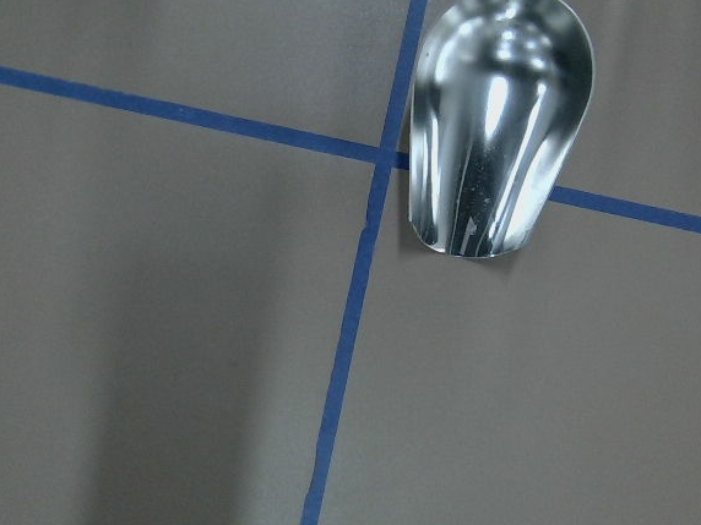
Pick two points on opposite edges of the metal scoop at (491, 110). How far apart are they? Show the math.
Actual size ~ 9.4 cm
Endpoints: (411, 102), (583, 121)
Size in pixels = sqrt((583 - 411)**2 + (121 - 102)**2) = 173 px
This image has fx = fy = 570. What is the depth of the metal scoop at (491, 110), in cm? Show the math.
Depth = focal length * actual size / size in pixels = 570 * 9.4 / 173 = 31.0 cm
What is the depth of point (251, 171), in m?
0.33
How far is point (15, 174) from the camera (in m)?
0.33
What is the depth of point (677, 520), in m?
0.35
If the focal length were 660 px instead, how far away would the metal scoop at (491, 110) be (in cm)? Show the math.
Depth = focal length * actual size / size in pixels = 660 * 9.4 / 173 = 35.9 cm
